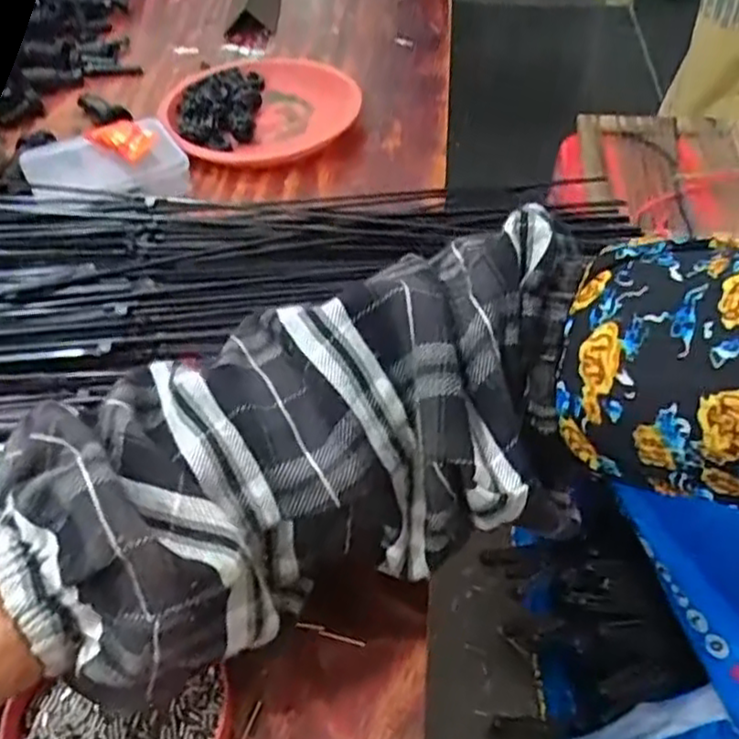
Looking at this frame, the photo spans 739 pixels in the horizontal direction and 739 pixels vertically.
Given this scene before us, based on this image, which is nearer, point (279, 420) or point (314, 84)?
point (279, 420)

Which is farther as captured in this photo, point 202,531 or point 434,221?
point 434,221

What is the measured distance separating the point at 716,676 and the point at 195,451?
2.849ft

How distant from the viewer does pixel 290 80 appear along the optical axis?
62.6cm

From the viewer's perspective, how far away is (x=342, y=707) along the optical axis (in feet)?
0.918

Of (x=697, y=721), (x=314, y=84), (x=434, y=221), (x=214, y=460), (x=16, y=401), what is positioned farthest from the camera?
(x=697, y=721)

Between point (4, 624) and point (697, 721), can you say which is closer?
point (4, 624)

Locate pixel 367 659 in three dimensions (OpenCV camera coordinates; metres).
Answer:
(-0.001, 0.116, 0.291)

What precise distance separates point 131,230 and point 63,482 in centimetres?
28.1

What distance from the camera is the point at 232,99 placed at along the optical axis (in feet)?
1.854

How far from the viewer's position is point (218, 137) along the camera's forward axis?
0.545 m

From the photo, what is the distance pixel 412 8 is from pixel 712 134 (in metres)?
0.476

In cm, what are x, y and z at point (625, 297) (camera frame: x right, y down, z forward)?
(7.9, -2.2, 22.4)

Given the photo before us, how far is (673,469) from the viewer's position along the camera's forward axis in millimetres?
218

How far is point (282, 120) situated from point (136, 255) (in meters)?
0.215

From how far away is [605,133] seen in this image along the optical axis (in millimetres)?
1009

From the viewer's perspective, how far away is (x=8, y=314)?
39.8 centimetres

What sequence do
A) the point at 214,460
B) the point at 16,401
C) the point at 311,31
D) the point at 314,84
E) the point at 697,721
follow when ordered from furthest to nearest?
the point at 697,721, the point at 311,31, the point at 314,84, the point at 16,401, the point at 214,460

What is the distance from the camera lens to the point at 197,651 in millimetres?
204

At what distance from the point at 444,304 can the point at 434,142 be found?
0.355 meters

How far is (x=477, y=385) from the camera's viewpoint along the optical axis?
22.7cm

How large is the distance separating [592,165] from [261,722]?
916mm

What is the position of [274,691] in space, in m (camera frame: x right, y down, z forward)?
(-0.037, 0.125, 0.282)
